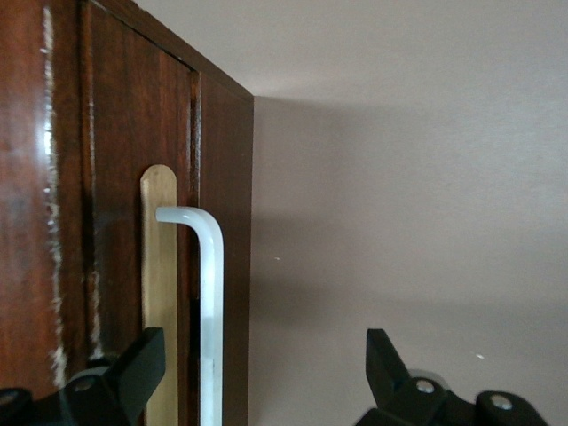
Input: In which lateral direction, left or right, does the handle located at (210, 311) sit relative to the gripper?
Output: left
